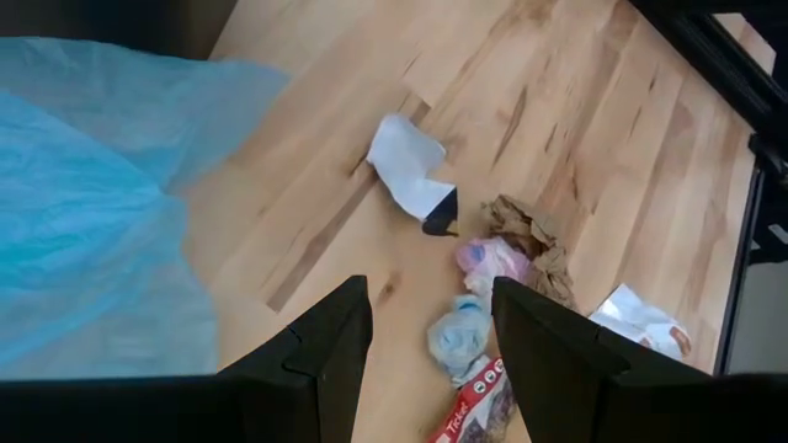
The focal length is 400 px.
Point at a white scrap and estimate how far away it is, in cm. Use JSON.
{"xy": [413, 172], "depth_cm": 27.7}
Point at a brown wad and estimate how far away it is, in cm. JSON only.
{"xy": [530, 234], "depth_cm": 29.9}
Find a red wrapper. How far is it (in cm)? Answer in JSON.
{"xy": [474, 400], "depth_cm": 26.4}
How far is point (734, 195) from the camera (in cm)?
46.5
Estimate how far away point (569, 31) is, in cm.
41.5
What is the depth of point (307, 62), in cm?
28.7
